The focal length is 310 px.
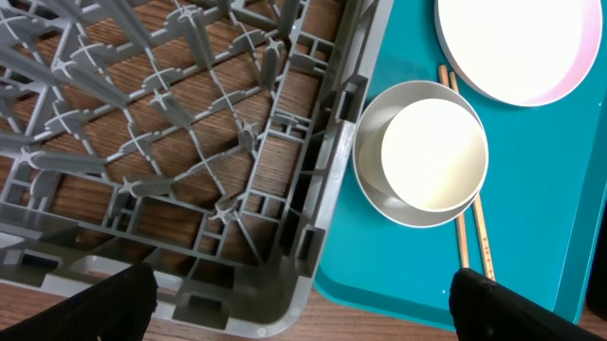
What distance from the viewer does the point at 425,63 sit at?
0.301m

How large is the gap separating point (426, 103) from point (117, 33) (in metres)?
0.253

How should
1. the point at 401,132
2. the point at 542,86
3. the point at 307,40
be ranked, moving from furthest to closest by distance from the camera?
the point at 542,86 > the point at 307,40 > the point at 401,132

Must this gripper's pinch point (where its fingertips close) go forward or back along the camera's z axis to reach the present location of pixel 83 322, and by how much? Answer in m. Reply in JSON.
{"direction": "back", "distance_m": 0.030}

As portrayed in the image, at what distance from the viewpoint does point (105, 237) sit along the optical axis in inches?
9.51

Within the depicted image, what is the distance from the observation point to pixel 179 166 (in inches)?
10.24

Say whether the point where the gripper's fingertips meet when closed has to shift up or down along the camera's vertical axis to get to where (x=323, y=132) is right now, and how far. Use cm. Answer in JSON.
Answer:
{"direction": "up", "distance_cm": 6.2}

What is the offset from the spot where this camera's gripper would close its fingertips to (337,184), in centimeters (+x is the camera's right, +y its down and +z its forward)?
(2.0, -2.6, 8.6)

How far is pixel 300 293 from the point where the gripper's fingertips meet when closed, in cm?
9.0

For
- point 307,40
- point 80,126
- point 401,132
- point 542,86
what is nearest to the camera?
point 401,132

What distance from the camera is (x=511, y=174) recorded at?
31.8 centimetres

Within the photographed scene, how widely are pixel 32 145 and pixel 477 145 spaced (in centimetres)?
32.3

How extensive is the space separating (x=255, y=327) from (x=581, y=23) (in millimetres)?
428

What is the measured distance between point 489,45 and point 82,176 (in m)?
0.389

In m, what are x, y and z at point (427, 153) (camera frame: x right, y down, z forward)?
(0.083, -0.012, 0.208)

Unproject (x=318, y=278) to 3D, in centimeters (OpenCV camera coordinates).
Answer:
(1.2, 9.4, 27.0)

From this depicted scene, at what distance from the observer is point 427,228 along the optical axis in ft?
0.983

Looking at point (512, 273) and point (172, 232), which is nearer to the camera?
point (172, 232)

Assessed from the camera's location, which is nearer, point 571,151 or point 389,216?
point 389,216

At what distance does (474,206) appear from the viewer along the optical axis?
305mm

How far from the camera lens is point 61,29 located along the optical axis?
23.5 cm

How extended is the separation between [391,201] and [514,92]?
0.190m

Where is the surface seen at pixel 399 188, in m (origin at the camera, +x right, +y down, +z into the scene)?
(0.062, 0.011, 0.202)

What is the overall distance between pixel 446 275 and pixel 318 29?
0.870 feet

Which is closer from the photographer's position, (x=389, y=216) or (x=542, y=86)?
(x=389, y=216)

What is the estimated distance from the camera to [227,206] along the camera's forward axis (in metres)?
0.239

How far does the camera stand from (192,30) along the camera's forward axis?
18.3cm
